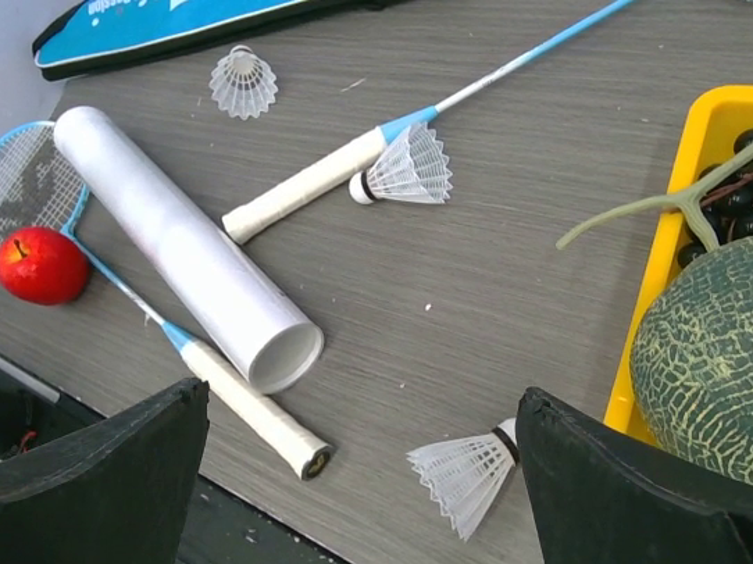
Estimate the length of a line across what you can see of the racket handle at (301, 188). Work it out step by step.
Real size: about 15.6 cm
Opposite edges: (228, 232), (384, 139)
Apparent size = sqrt((384 - 228)^2 + (232 - 139)^2) = 182 px
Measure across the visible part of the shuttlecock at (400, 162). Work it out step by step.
Real size: about 4.8 cm
Opposite edges: (400, 134), (400, 200)
Apparent size = 200 - 134 = 66 px
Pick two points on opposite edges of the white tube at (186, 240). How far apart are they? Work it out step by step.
Real size: about 6.3 cm
Opposite edges: (157, 270), (209, 218)
Apparent size = sqrt((209 - 157)^2 + (270 - 218)^2) = 74 px
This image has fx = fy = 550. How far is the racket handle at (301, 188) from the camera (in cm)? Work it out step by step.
Distance = focal length * real size / apparent size = 550 * 15.6 / 182 = 47.1 cm
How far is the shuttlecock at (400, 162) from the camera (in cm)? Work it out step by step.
Distance = focal length * real size / apparent size = 550 * 4.8 / 66 = 40.0 cm
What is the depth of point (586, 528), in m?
0.101
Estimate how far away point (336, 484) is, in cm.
39.6
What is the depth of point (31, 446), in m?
0.514
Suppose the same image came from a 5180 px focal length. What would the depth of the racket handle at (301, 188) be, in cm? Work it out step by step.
Distance = focal length * real size / apparent size = 5180 * 15.6 / 182 = 444.0 cm
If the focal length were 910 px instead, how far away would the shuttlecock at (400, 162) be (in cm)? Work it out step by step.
Distance = focal length * real size / apparent size = 910 * 4.8 / 66 = 66.2 cm
